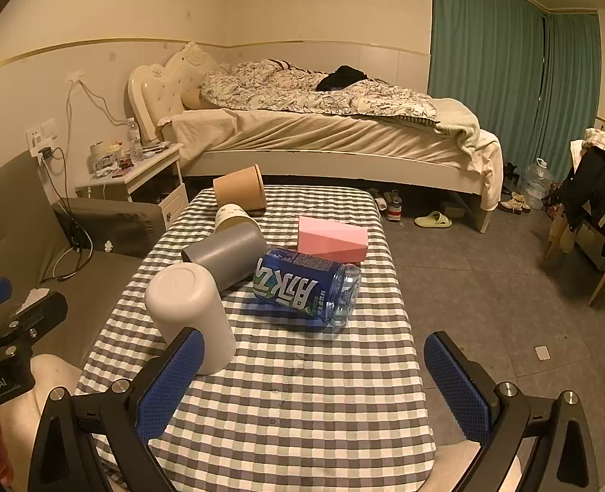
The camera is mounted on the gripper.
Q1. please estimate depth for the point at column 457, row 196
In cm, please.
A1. Approximately 163.7 centimeters.

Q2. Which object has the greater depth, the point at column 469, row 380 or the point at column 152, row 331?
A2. The point at column 152, row 331 is further away.

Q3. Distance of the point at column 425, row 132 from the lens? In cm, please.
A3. Estimated at 113.8 centimeters.

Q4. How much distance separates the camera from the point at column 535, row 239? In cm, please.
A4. I'd say 135.5 centimeters.

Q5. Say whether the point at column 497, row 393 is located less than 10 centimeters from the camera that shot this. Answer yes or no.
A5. yes

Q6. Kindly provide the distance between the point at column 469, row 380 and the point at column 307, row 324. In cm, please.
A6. I get 24.1 centimeters.

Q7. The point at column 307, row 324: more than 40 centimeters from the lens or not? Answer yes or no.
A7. no

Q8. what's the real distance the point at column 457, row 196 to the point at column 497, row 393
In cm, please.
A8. I'd say 193.6 centimeters.

